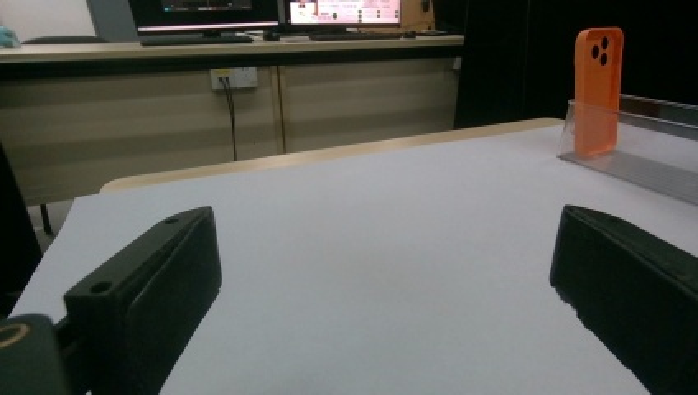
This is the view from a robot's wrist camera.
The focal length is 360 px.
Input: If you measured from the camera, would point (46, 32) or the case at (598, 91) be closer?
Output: The case at (598, 91)
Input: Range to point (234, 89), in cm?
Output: 138 cm
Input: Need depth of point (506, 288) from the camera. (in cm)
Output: 25 cm
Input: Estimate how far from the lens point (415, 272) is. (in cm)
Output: 26 cm
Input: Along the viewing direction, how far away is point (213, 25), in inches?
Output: 62 in
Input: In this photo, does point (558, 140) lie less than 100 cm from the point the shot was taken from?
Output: Yes
